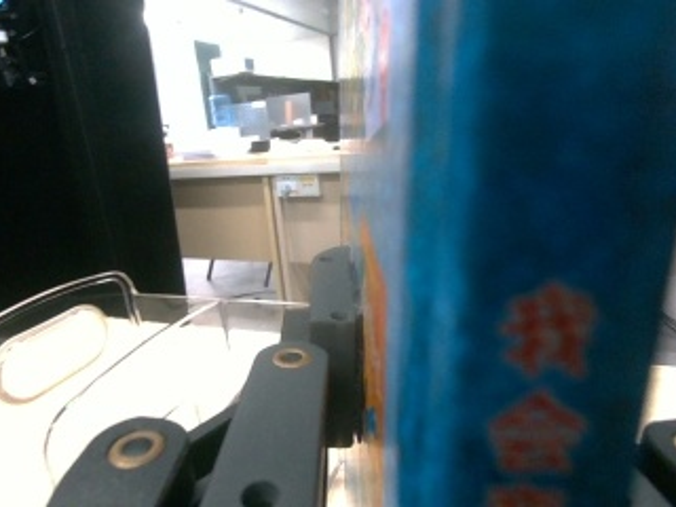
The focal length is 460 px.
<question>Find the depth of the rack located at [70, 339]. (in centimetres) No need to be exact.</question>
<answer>28 centimetres.</answer>
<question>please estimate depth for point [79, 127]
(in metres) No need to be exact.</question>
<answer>1.30 metres.</answer>
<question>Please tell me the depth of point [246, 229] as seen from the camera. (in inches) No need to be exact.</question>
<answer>63 inches.</answer>
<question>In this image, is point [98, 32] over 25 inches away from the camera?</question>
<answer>Yep.</answer>
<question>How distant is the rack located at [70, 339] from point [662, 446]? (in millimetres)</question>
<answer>305 millimetres.</answer>
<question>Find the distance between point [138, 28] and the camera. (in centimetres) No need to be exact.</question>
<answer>140 centimetres.</answer>
